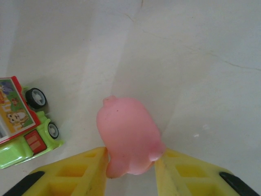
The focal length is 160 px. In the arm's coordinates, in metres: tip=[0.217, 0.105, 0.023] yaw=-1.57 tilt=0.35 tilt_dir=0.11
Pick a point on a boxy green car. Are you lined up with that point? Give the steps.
Boxy green car: pixel (20, 126)
Spot straight below the gripper: (132, 155)
Gap right in the picture: about -0.054 m
Gap up in the picture: about 0.021 m
Picture right, in the arm's axes = (cos(yaw), sin(yaw)) = (cos(-1.57), sin(-1.57)) = (0.001, -1.000)
Picture up, in the arm's axes = (-sin(yaw), cos(yaw)) = (1.000, 0.001)
Move = gap right * picture right + gap up * picture up = -0.054 * (0.001, -1.000) + 0.021 * (1.000, 0.001) = (0.021, 0.054) m
Target = tip + move = (0.217, 0.105) + (0.021, 0.054) = (0.238, 0.159) m
Length of the move = sqrt(0.021^2 + 0.054^2) = 0.058 m
Lined up (within 0.02 m)? 0.058 >= 0.02, so no
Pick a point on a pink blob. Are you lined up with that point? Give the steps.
Pink blob: pixel (128, 132)
Spot straight below the gripper: (132, 155)
Gap right in the picture: about -0.002 m
Gap up in the picture: about 0.016 m
Picture right, in the arm's axes = (cos(yaw), sin(yaw)) = (cos(-1.57), sin(-1.57)) = (0.001, -1.000)
Picture up, in the arm's axes = (-sin(yaw), cos(yaw)) = (1.000, 0.001)
Move = gap right * picture right + gap up * picture up = -0.002 * (0.001, -1.000) + 0.016 * (1.000, 0.001) = (0.016, 0.002) m
Target = tip + move = (0.217, 0.105) + (0.016, 0.002) = (0.233, 0.107) m
Length of the move = sqrt(0.016^2 + 0.002^2) = 0.016 m
Lined up (within 0.02 m)? 0.016 < 0.02, so yes
